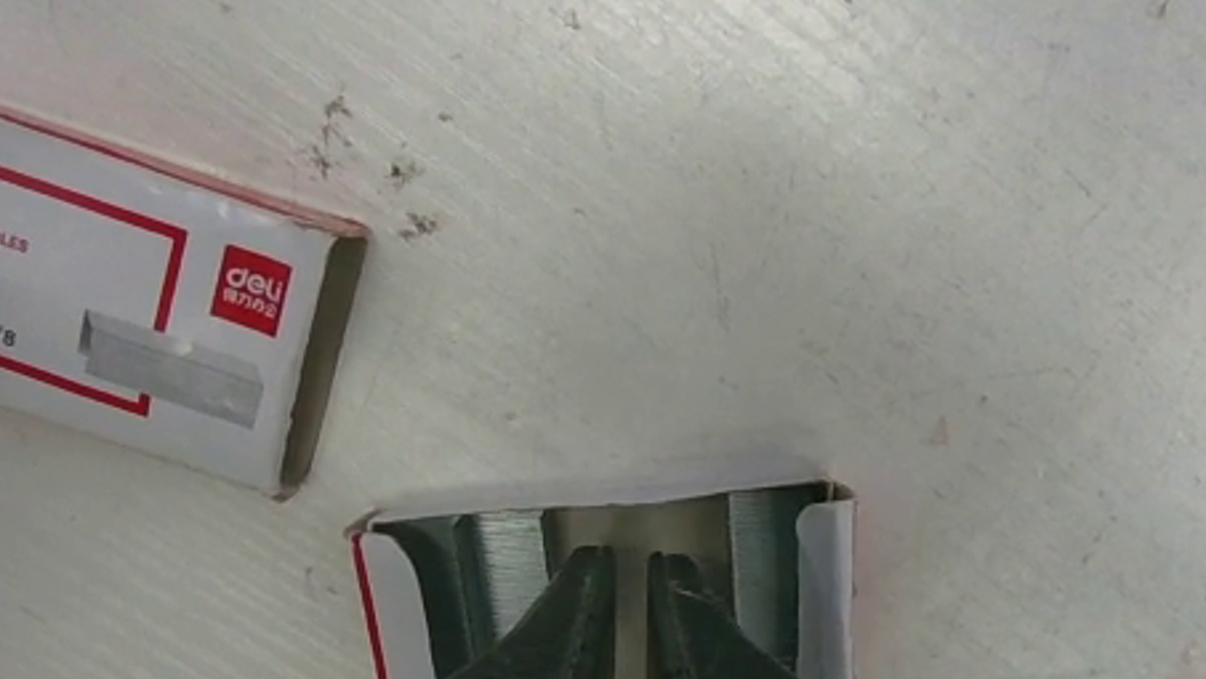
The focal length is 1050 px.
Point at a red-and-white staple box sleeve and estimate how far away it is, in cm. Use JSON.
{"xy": [99, 286], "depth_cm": 13.9}
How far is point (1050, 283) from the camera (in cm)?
14.3
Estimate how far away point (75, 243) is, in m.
0.14
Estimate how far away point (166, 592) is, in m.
0.16
